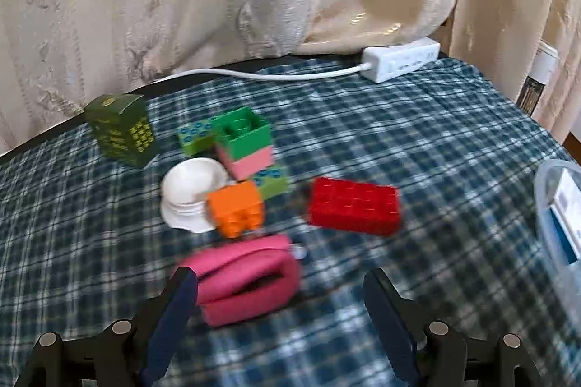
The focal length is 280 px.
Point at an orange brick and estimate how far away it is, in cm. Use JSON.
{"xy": [236, 207], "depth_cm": 17.3}
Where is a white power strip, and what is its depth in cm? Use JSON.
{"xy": [389, 61], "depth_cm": 32.0}
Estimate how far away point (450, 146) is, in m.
0.25
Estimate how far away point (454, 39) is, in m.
0.41
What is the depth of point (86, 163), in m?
0.26
